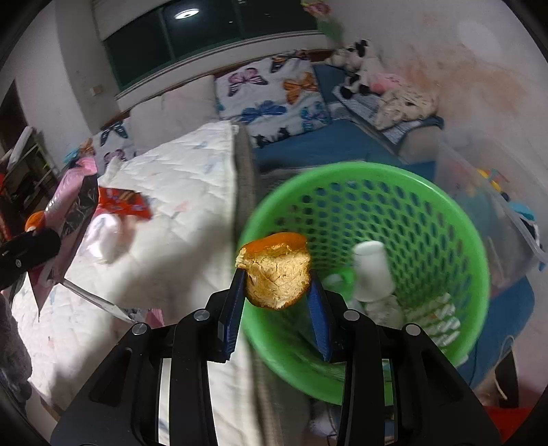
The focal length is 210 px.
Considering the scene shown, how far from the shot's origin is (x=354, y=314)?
76 millimetres

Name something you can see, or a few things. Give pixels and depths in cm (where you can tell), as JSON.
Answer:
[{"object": "green mesh basket", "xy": [445, 219]}, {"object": "white paper cup", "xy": [372, 270], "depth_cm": 29.6}]

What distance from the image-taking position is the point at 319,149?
0.93 meters

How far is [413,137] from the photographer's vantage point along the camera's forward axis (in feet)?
2.09

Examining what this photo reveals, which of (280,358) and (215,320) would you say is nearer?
(215,320)

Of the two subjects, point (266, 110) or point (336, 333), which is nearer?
point (336, 333)

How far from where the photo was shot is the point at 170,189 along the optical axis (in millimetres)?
328

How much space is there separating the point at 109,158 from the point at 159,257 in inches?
50.70

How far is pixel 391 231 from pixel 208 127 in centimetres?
51.1

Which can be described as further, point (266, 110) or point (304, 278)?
point (266, 110)

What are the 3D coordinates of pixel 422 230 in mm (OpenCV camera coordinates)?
(206, 13, 246)

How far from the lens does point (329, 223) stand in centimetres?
31.4

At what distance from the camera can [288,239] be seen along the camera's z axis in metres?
0.12

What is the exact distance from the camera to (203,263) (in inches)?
8.11

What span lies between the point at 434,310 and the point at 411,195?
159 millimetres

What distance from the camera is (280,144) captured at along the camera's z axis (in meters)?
1.03

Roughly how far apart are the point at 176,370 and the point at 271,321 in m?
0.12

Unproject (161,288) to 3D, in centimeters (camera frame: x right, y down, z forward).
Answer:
(-12.2, 7.2, 19.3)
